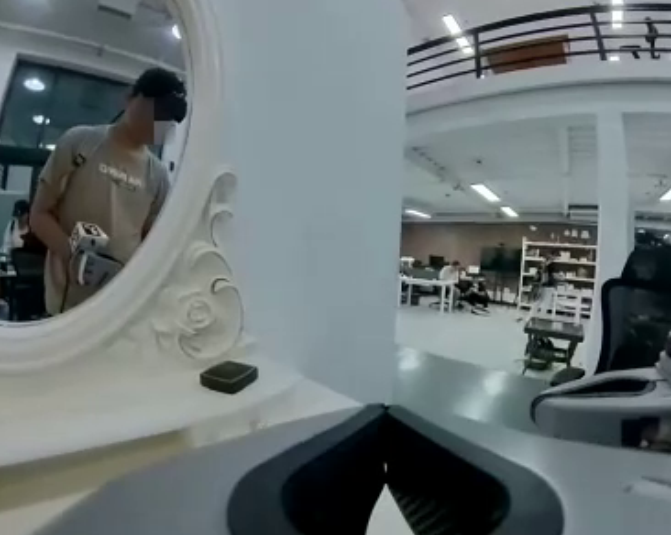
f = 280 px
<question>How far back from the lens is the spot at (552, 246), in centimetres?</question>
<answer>387.9 cm.</answer>
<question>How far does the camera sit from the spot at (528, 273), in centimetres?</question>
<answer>417.4 cm.</answer>
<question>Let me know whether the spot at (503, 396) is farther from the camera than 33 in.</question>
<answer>Yes.</answer>
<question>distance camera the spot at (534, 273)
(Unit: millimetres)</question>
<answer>4112 mm.</answer>
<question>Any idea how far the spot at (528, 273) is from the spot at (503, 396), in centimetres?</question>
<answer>316.2 cm.</answer>
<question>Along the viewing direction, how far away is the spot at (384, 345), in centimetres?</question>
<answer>89.1 cm.</answer>
